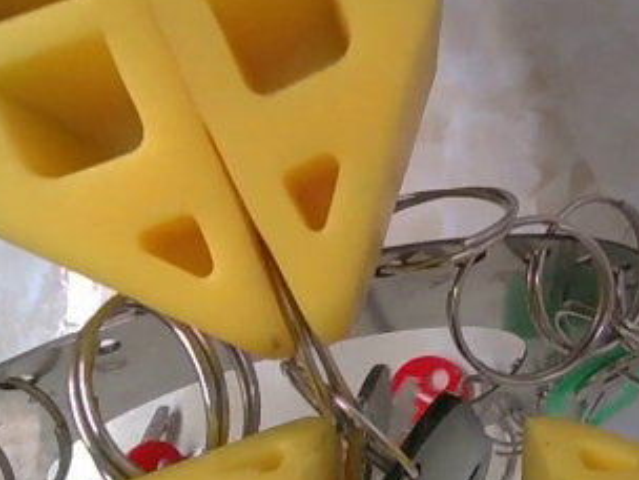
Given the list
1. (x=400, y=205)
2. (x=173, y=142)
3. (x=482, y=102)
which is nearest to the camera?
(x=173, y=142)

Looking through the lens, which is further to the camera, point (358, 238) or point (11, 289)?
point (11, 289)

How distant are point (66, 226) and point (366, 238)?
2.5 cm

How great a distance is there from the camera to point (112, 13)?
67 millimetres

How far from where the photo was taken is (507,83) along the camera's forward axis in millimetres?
260

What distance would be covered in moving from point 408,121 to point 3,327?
21.3cm

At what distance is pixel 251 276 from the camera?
0.074m

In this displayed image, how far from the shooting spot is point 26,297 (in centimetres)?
26.2

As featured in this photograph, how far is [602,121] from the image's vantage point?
24.9cm

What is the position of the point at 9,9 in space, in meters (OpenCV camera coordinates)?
(-0.027, -0.020, 0.075)

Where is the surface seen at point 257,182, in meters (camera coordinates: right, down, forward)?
(-0.005, -0.005, 0.071)

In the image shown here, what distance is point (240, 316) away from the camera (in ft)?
0.244

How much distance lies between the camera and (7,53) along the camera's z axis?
0.068 meters

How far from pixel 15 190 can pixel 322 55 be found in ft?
0.097

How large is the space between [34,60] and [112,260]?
0.057 ft

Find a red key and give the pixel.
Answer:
(429, 375)

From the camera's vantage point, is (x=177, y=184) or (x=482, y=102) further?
(x=482, y=102)

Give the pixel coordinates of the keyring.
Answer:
(576, 268)

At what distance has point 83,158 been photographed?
80 millimetres
